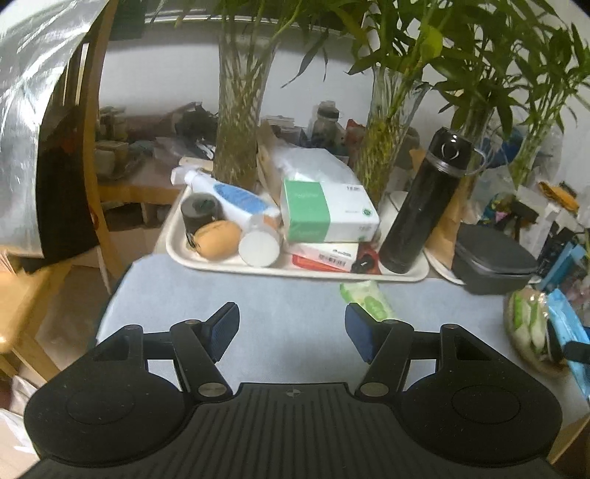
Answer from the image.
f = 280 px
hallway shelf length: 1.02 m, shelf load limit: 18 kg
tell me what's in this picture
a black gripper reaches over a pale table with a tray of items including a green and white box and a black bottle, with tall leafy plants in glass vases and clutter behind it.
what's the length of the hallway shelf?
the hallway shelf is 1.02 m long.
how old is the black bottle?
can't tell from a photo
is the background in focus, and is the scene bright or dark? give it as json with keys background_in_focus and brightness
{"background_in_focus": false, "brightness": "bright"}
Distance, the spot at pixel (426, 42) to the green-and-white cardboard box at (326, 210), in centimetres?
Roughly 27cm in a straight line.
